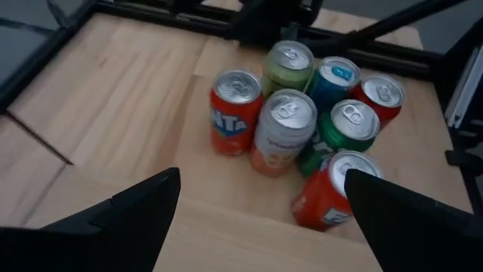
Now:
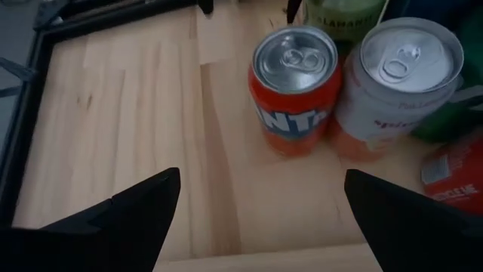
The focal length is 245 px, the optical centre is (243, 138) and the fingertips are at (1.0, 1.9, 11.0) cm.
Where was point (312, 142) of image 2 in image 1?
[235, 146]
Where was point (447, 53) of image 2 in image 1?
[311, 114]
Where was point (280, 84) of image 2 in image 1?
[224, 95]
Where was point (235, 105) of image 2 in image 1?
[202, 107]
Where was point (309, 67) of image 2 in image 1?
[243, 93]
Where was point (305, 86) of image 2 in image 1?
[237, 101]
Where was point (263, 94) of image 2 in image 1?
[214, 97]
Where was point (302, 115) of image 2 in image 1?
[230, 117]
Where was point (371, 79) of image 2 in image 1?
[269, 113]
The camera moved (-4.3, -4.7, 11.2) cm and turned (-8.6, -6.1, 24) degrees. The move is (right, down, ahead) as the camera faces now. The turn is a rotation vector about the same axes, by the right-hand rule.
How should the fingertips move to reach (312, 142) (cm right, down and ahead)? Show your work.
In image 1: (235, 146)
Lens distortion: small
Corrected for the turn = (235, 146) rotated by (8.6, 6.1, -24) degrees = (257, 107)
Parallax in x = 257 − 312 = -55 px
Pixels from centre = 257 − 243 = 14 px
Depth = (focal length × move right − pixels from centre × move ahead) / parallax = (245 × (-4.3) − 14 × 11.2) / (-55) = (-1053.5 − 156.8) / (-55) = -1210.3 / (-55) = 22.0 cm
Right of the camera = (x − centre x) × depth / focal length = (312 − 243) × 22.0 / 245 = 6.2 cm
Down from the camera = (y − centre y) × depth / focal length = (142 − 138) × 22.0 / 245 = 0.4 cm
Offset = (right, down, depth) − fingertips = (6.2, 0.4, 22.0) − (1.0, 1.9, 11.0) = (5.2, -1.5, 11.0) cm
Is that point where the fingertips would close? no
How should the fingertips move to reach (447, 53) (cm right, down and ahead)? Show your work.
In image 1: (311, 114)
Lens distortion: small
Corrected for the turn = (311, 114) rotated by (8.6, 6.1, -24) degrees = (317, 42)
Parallax in x = 317 − 447 = -130 px
Pixels from centre = 317 − 243 = 74 px
Depth = (focal length × move right − pixels from centre × move ahead) / parallax = (245 × (-4.3) − 74 × 11.2) / (-130) = (-1053.5 − 828.8) / (-130) = -1882.3 / (-130) = 14.5 cm
Right of the camera ≈ 12.3 cm
Down from the camera ≈ -5.1 cm
Offset = (right, down, depth) − fingertips = (12.3, -5.1, 14.5) − (1.0, 1.9, 11.0) = (11.3, -7.0, 3.5) cm
Is that point where the fingertips would close? no
